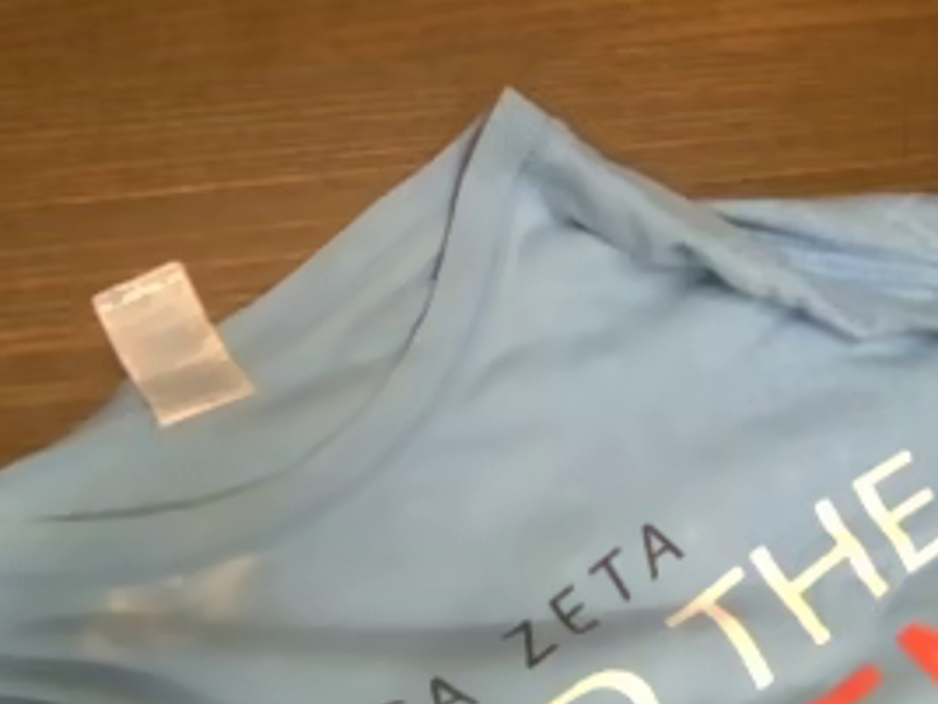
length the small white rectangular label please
0.044 m.

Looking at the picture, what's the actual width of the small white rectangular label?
0.027 m.

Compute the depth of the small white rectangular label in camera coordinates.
0.321 m.

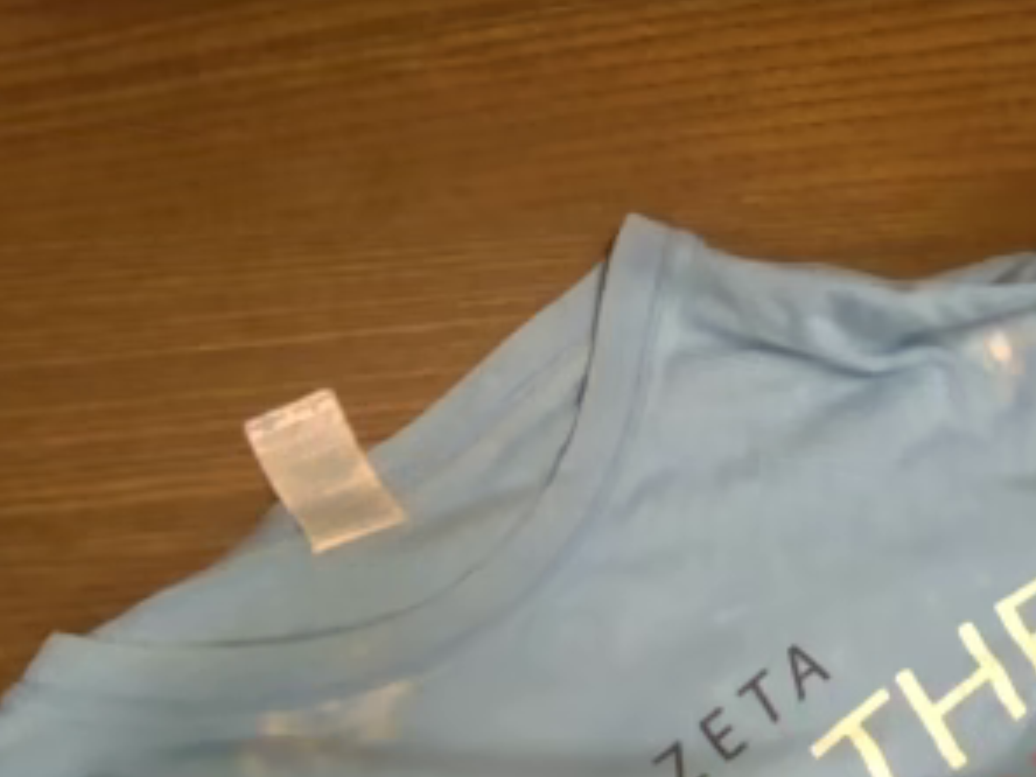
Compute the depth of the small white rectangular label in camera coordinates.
0.324 m.

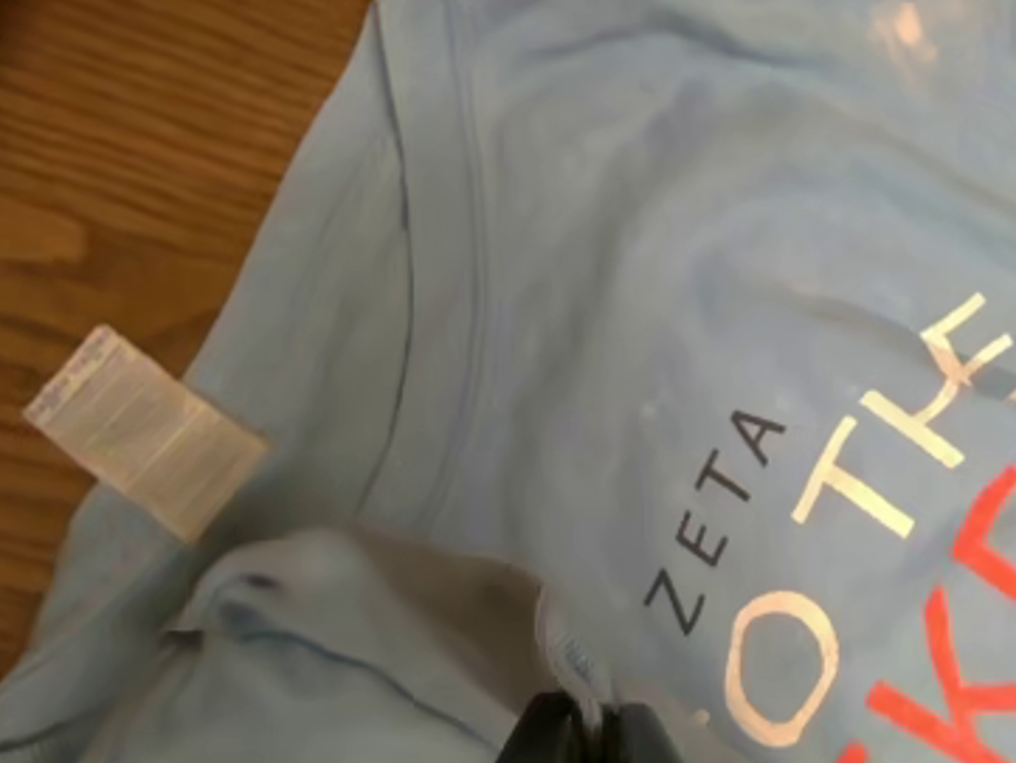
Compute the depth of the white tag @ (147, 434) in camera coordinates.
0.203 m.

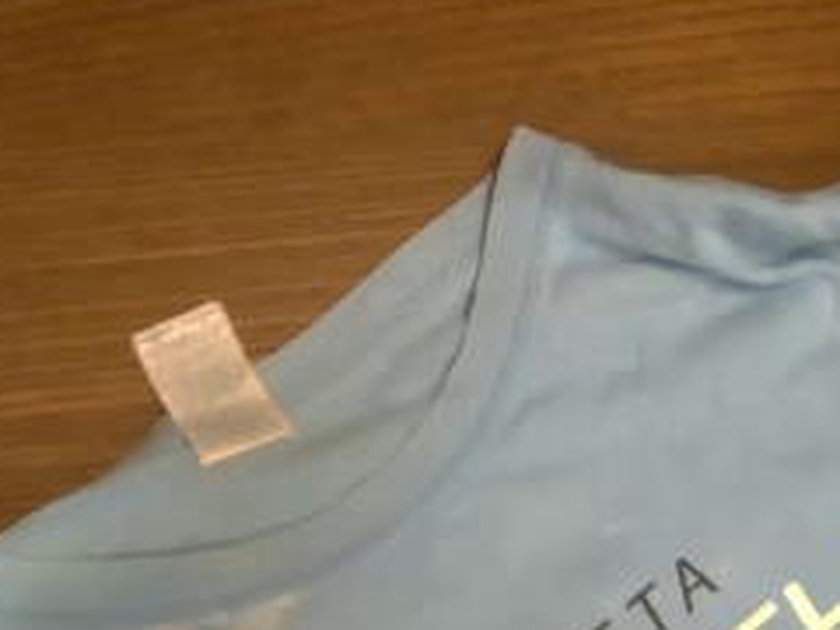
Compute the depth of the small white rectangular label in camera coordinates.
0.325 m.

